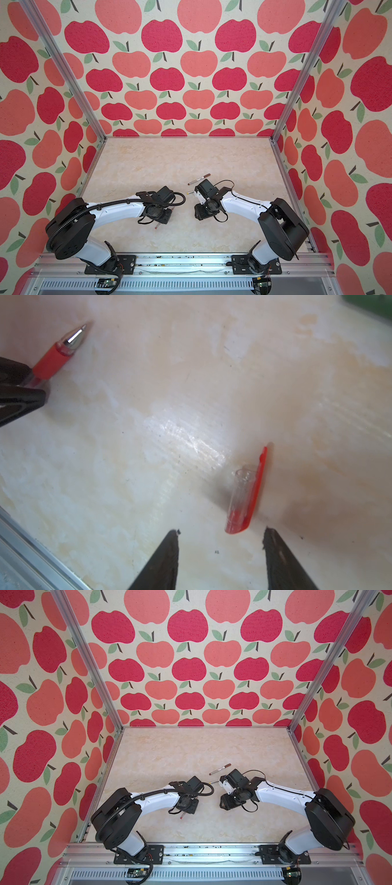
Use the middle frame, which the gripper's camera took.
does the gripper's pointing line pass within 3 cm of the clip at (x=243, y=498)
Yep.
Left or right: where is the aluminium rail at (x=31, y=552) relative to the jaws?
Left.
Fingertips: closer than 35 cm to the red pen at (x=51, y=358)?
Yep.
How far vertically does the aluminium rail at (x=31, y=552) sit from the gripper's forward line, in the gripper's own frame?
11.3 cm down.
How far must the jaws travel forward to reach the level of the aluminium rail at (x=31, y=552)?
6.8 cm.
